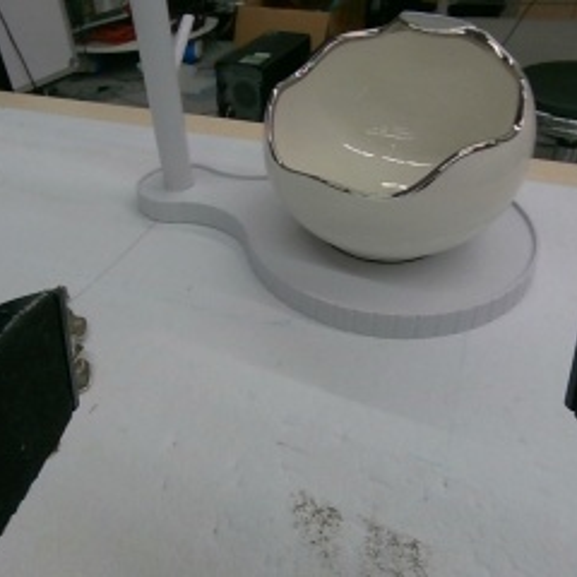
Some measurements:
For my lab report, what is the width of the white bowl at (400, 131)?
0.125 meters
